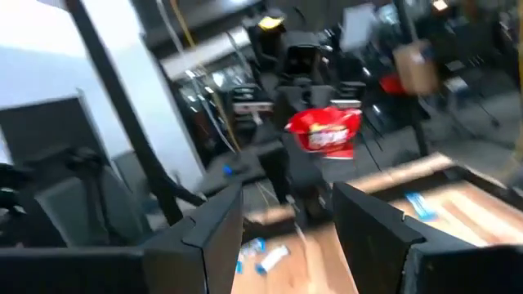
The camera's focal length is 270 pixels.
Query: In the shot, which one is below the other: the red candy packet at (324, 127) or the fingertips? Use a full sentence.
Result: The fingertips appear below the red candy packet at (324, 127) in the shot.
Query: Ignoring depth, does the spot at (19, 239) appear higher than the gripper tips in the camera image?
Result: No.
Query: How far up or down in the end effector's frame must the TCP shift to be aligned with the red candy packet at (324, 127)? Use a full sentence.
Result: The gripper's vertical error to the red candy packet at (324, 127), expressed in its own frame, is 2 cm down.
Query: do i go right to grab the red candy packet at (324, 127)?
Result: yes
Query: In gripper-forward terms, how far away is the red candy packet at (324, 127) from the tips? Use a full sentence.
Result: The gripper's remaining advance to be level with the red candy packet at (324, 127) is 16 cm.
